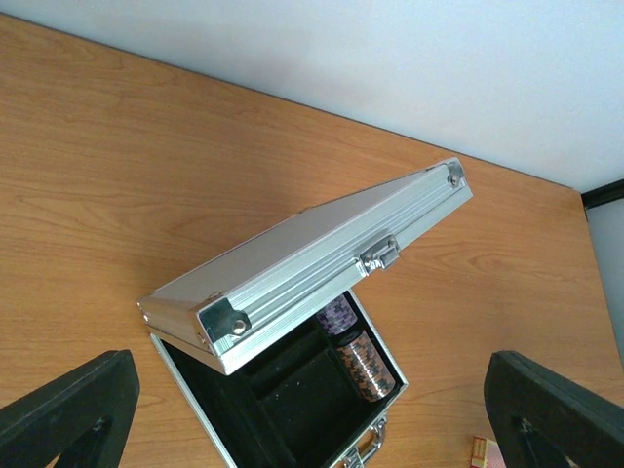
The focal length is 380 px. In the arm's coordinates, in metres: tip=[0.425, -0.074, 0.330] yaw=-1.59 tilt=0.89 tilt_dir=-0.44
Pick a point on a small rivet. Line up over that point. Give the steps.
Small rivet: pixel (239, 327)
Spot straight below the gripper: (227, 374)
Offset right in the image ~ 0.003 m
Offset up in the image ~ 0.020 m
Image right, in the arm's axes = (cos(yaw), sin(yaw)) = (cos(-1.59), sin(-1.59)) = (-0.019, -1.000)
Image up, in the arm's axes = (-sin(yaw), cos(yaw)) = (1.000, -0.019)
Move = offset right * image right + offset up * image up = 0.003 * (-0.019, -1.000) + 0.020 * (1.000, -0.019) = (0.020, -0.003) m
New position = tip + move = (0.425, -0.074) + (0.020, -0.003) = (0.445, -0.077) m
Distance to move = sqrt(0.020**2 + (-0.003)**2) = 0.02022 m
Already lined up (within 0.02 m)? 0.02022 >= 0.02, so no
